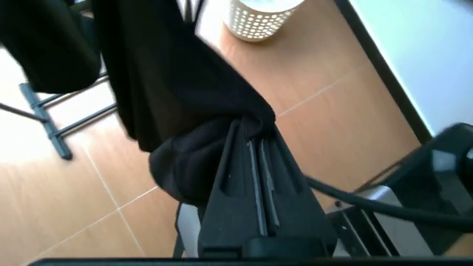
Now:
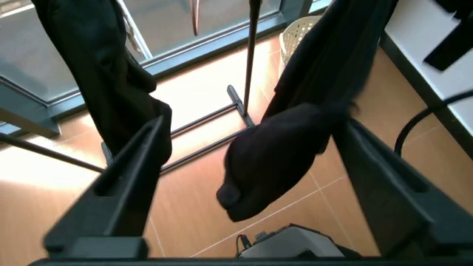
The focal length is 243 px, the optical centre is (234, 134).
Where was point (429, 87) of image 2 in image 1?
[363, 26]
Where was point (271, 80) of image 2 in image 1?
[216, 14]
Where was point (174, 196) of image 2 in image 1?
[116, 139]
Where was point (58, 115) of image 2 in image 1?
out of view
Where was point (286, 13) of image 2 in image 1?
out of view
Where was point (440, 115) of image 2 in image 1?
[371, 54]
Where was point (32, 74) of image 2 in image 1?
out of view
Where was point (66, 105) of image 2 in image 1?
out of view
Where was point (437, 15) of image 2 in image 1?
out of view
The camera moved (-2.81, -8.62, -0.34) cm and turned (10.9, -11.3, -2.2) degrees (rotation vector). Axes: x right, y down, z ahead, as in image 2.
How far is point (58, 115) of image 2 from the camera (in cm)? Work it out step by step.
Match in image 1: out of view, so can't triangulate
Estimated depth ≈ 142.9 cm
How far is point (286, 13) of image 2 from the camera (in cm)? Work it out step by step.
Match in image 1: out of view, so can't triangulate
Estimated depth ≈ 161.4 cm
